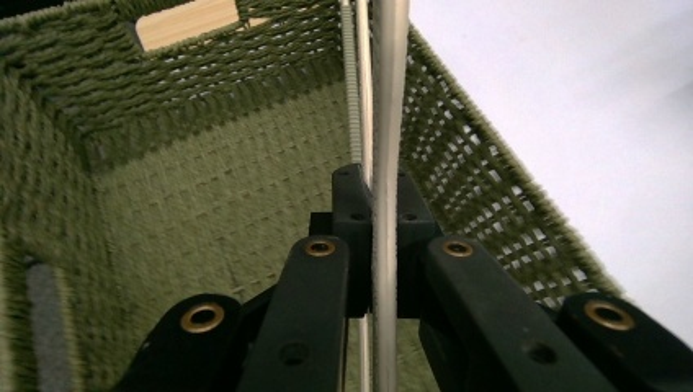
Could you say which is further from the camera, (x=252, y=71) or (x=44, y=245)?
(x=252, y=71)

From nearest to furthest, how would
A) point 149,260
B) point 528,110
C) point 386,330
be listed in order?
point 386,330, point 149,260, point 528,110

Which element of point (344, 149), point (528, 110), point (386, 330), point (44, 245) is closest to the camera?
point (386, 330)

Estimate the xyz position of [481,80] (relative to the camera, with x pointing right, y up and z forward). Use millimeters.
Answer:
(141, 121, 371)

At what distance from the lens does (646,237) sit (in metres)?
0.311

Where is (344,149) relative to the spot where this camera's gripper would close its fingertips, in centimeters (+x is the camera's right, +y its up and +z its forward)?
(-0.7, 3.8, 21.9)

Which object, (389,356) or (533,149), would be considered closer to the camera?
(389,356)

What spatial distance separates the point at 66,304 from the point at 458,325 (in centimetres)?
23.4

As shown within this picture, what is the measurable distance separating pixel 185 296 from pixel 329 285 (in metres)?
0.244

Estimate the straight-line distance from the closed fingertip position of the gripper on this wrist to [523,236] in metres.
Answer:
0.144

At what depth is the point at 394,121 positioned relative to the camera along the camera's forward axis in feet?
0.222

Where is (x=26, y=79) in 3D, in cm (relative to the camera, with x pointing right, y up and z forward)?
(-23.2, 8.5, 25.5)

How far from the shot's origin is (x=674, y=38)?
40.9 cm

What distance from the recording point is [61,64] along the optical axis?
0.259 m

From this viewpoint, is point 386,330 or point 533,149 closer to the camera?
point 386,330

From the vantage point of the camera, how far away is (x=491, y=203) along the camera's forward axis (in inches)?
8.80

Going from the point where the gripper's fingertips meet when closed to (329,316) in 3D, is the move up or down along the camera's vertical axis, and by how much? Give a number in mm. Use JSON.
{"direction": "down", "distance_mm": 25}

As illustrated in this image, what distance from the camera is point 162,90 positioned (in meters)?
0.315

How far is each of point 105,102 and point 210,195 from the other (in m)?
0.118

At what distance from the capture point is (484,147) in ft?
0.679

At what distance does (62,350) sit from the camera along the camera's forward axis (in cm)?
19.8

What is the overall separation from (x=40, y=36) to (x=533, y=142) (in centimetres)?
40.7

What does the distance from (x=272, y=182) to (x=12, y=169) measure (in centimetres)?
16.7

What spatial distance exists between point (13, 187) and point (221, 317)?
0.720 feet

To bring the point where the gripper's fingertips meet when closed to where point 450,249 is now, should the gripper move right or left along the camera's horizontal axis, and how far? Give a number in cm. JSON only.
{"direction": "right", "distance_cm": 1.9}

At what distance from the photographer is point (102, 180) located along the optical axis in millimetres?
304

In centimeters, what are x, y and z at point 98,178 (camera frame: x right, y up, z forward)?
(-21.4, 1.5, 30.5)
